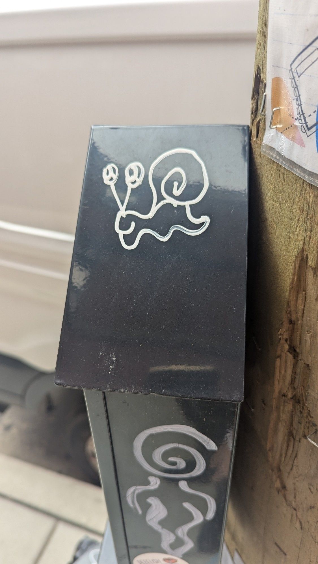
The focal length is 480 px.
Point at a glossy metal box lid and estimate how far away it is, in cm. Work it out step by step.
Position in the image: (159, 263)
Edges: (146, 392), (175, 128)
Span in pixels = √((175 − 146)² + (392 − 128)²) = 266 px
Real span ≈ 21.0 cm
Depth = focal length × real span ÷ span in pixels = 480 × 21.0 ÷ 266 = 37.9 cm
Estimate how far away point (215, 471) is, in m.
0.43
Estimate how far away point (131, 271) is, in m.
0.38
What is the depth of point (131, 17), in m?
0.52
